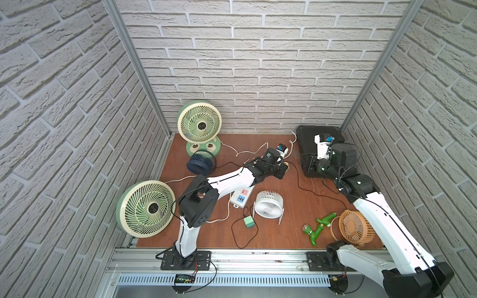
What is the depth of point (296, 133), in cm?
119.2
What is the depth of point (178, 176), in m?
1.016
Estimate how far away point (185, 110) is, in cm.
87.1
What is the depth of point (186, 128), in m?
0.911
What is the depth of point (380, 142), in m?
0.895
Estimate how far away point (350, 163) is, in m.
0.528
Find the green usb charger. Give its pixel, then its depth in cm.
(249, 219), 85.0 cm
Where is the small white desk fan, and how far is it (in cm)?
(269, 204), 78.7 cm
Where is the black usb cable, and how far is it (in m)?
(243, 218), 0.849 m
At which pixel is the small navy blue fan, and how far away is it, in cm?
(197, 164), 92.0 cm
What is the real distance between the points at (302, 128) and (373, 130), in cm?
37.5
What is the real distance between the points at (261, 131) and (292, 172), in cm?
49.3
